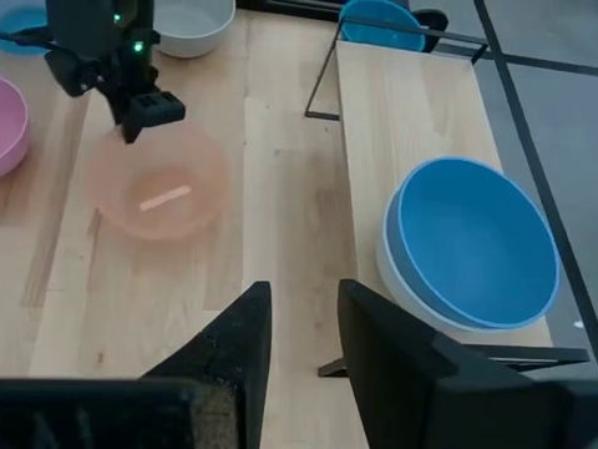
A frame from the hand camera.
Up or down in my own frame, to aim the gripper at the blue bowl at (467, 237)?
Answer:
Down.
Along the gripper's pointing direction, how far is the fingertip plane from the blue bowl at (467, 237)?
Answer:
Approx. 0.263 metres.
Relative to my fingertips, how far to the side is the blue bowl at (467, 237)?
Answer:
Right 0.186 metres.
